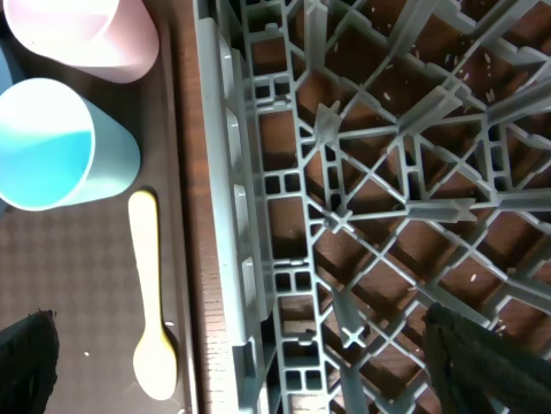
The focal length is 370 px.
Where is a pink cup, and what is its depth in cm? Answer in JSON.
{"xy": [119, 56], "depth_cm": 23.9}
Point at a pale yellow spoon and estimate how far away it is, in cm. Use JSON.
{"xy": [156, 361], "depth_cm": 27.9}
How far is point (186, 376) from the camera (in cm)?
27.7
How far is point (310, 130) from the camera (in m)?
0.252
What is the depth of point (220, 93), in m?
0.181
